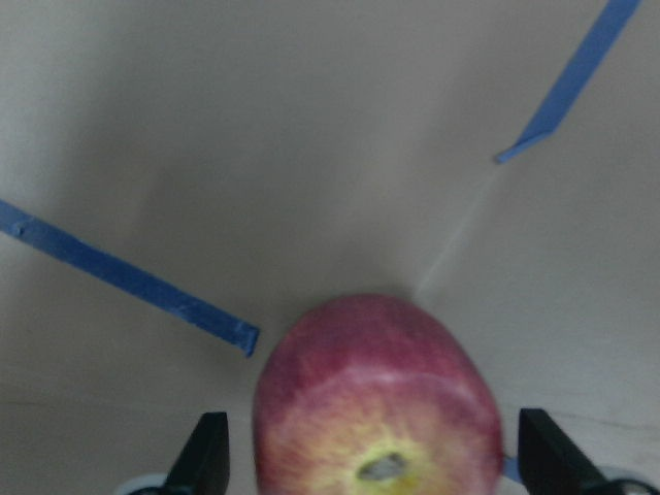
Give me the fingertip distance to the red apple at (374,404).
Estimated at 1.9 inches.
